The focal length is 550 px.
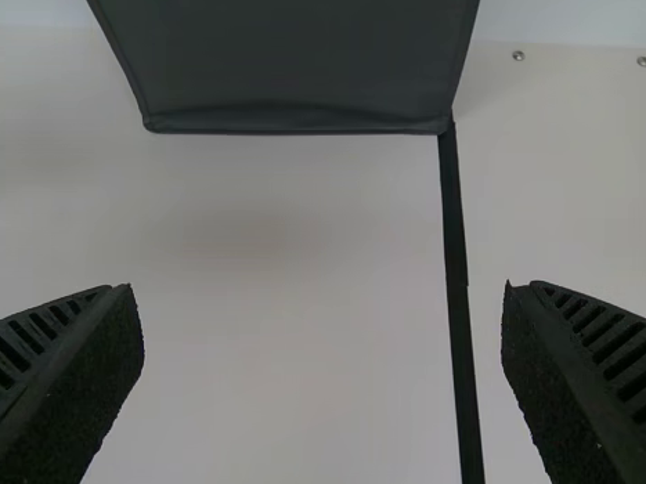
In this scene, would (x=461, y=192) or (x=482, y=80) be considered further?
(x=482, y=80)

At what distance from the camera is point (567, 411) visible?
0.080 metres

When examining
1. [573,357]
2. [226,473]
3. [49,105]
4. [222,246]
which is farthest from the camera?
[49,105]

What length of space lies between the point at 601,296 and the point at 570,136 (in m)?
0.173

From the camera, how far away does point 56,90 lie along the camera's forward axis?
0.568 meters

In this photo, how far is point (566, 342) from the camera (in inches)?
3.47

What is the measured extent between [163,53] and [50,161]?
16.5 centimetres

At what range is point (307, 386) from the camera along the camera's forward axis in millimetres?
425

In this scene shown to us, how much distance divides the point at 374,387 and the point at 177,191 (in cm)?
25.2

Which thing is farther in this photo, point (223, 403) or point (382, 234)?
point (382, 234)

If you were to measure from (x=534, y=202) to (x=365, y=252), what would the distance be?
0.168 m

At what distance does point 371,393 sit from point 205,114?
298 mm

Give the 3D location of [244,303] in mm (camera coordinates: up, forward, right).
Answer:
(-52, 459, -65)

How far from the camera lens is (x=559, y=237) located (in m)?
0.482

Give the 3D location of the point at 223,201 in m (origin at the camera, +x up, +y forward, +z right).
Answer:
(0.037, 0.505, -0.090)

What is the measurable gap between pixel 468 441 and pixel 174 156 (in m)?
0.364

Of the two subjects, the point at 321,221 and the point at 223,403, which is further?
the point at 321,221

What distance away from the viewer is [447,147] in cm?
52.9

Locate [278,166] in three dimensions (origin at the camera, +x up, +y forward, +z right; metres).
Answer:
(0.071, 0.522, -0.041)

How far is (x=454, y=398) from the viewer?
1.372 ft

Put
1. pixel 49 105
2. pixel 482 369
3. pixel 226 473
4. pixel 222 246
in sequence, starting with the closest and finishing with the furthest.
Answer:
1. pixel 226 473
2. pixel 482 369
3. pixel 222 246
4. pixel 49 105

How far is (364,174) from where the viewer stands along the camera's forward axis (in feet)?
1.693

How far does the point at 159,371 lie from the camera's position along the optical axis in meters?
0.433
